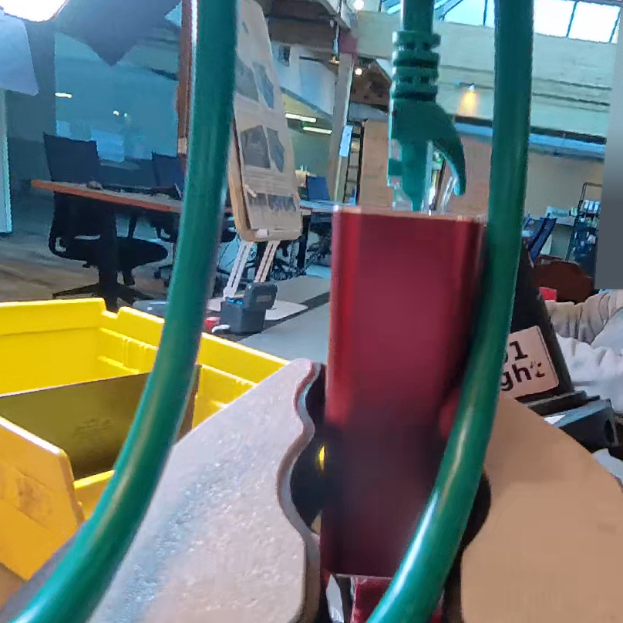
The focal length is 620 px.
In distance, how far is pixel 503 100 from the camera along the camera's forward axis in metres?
0.09

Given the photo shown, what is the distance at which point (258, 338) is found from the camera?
3.507 ft

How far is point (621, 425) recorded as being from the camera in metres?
0.93

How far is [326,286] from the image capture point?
1.82m

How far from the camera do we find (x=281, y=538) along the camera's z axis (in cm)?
8.1

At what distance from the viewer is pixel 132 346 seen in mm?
579

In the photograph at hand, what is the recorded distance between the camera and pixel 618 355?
881mm
